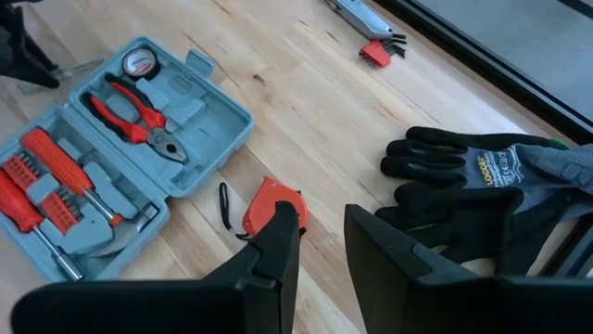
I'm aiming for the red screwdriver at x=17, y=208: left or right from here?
left
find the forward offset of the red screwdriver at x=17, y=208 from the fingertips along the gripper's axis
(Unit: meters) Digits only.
0.175
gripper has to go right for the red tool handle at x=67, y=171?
no
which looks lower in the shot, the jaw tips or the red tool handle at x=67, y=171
the jaw tips
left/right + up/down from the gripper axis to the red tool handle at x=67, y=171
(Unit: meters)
left 0.257, down 0.060
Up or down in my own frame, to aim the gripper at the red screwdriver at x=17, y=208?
down
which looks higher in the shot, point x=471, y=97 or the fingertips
point x=471, y=97
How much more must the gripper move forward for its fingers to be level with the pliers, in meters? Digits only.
0.230
